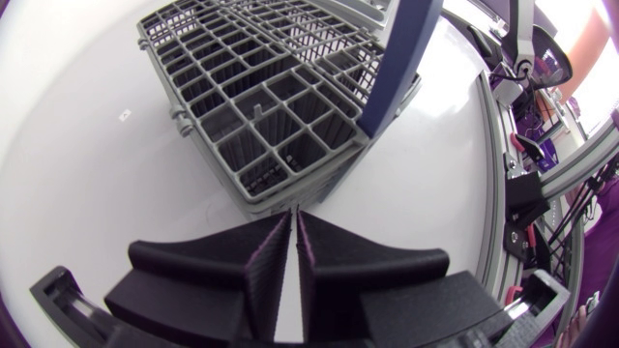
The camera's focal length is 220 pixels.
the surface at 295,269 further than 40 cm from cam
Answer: No.
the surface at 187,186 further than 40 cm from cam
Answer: No.
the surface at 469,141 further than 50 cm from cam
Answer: No.
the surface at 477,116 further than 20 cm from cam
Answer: Yes.
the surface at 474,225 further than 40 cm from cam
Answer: No.
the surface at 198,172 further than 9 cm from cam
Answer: Yes.
